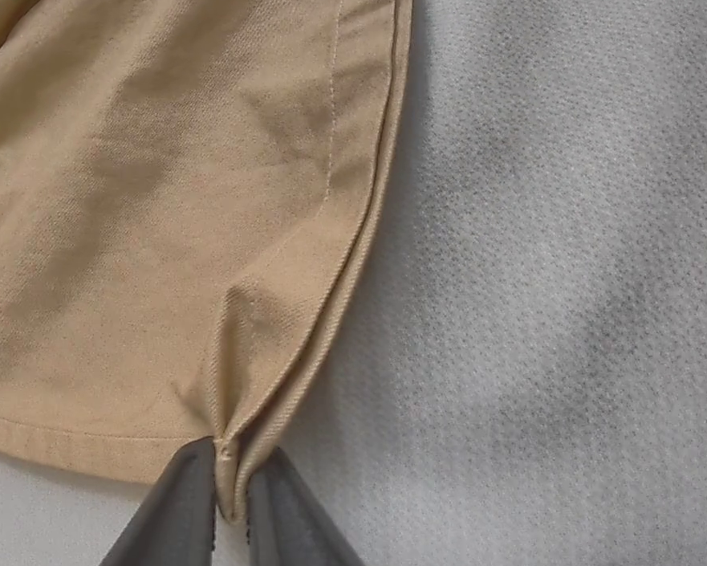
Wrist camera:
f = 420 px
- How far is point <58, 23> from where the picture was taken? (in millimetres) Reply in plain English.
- Looks like 134 mm.
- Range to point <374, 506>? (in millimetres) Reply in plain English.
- It's 89 mm away.
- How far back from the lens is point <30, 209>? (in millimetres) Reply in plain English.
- Close to 128 mm.
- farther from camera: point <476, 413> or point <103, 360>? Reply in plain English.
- Point <103, 360> sits farther back.
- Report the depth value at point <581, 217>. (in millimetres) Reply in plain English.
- 88 mm or so.
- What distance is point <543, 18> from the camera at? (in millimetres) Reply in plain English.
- The depth is 98 mm.
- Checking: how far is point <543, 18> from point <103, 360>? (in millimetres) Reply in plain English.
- Approximately 164 mm.
